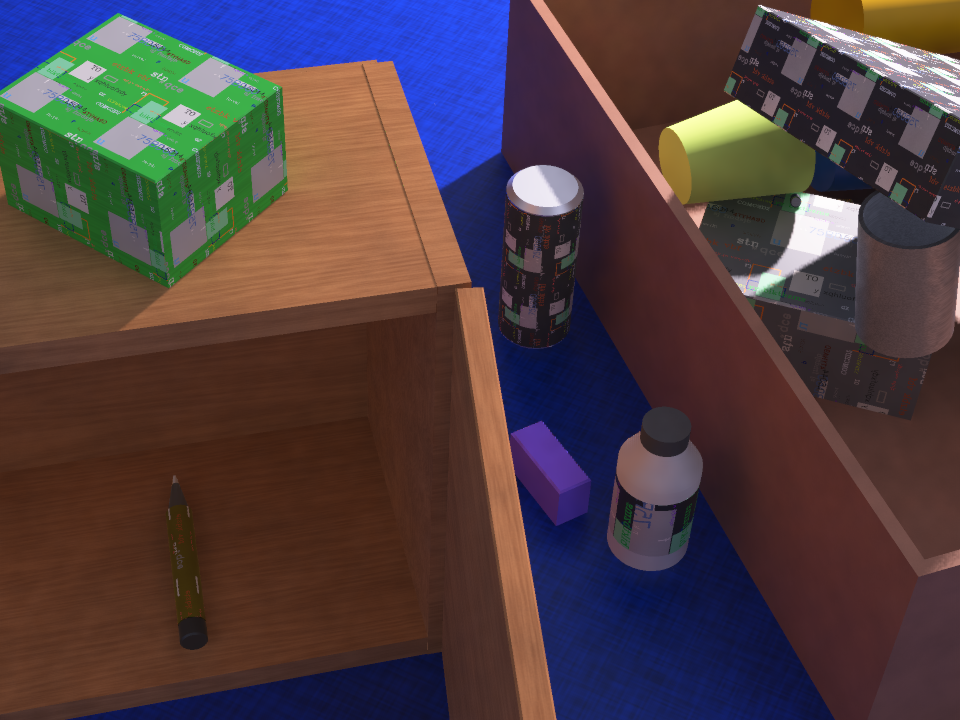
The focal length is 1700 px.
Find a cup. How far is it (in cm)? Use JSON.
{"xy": [733, 157], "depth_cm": 118.7}
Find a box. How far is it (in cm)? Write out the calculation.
Pixel: (142, 147)
Opposite edges: (17, 79), (265, 208)
Span in pixels = √((265 − 17)² + (208 − 79)²) = 280 px
True span ≈ 13.5 cm
Depth = focal length × true span / span in pixels = 1700 × 13.5 / 280 = 82.0 cm
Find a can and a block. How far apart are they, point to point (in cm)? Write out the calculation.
Can: pixel (539, 255), depth ≈ 116.6 cm
Block: pixel (550, 473), depth ≈ 110.5 cm
Offset across the image ≈ 14.6 cm
Depth offset = 116.6 − 110.5 = 6.1 cm
Total distance = √(offset across the image² + depth offset²) = √(14.6² + 6.1²) = 15.8 cm
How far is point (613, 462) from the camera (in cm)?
116.0
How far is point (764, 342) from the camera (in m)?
1.004
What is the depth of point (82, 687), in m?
0.997
